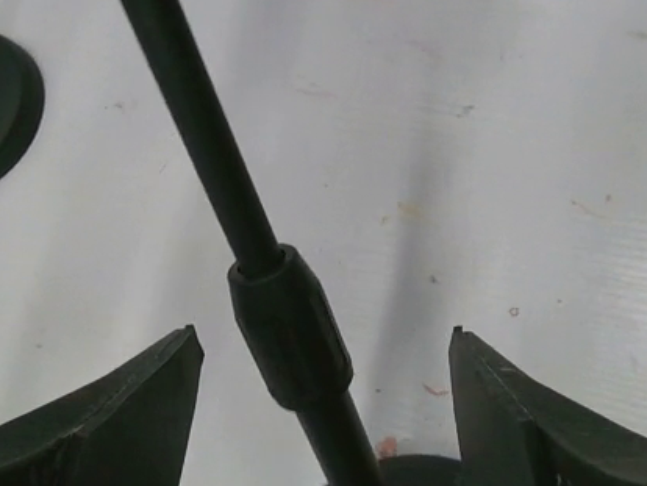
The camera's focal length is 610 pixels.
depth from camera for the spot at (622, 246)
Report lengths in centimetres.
27.6 cm

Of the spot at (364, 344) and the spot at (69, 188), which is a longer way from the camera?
the spot at (69, 188)

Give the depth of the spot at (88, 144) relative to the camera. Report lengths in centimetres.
36.4 cm

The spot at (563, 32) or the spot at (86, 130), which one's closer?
the spot at (563, 32)

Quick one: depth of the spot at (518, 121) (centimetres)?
30.6 cm

